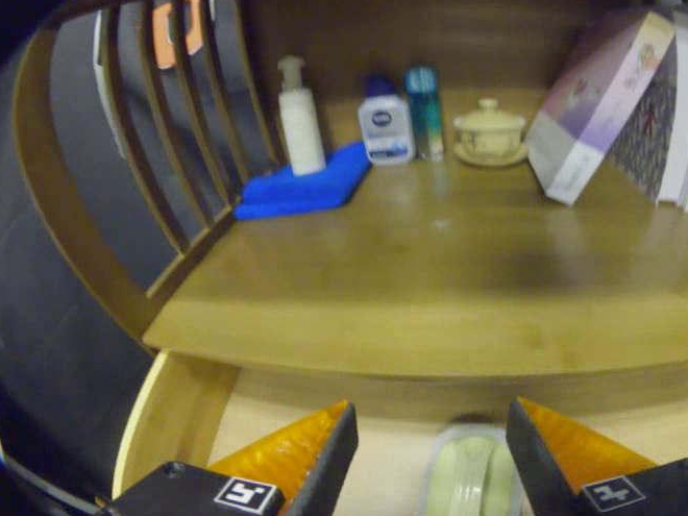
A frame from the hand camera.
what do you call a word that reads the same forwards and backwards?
it's called a palindrome.
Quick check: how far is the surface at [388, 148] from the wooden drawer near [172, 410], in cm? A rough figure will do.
40
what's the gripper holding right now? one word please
nothing
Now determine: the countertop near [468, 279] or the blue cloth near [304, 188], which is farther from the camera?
blue cloth
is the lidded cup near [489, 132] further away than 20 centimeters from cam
yes
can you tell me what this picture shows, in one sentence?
a robot gripper with orange fingers is in front of an open wooden drawer, with some bottles, a folded cloth, a lidded cup and boxes on the wooden surface above it.
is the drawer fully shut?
no, it's open
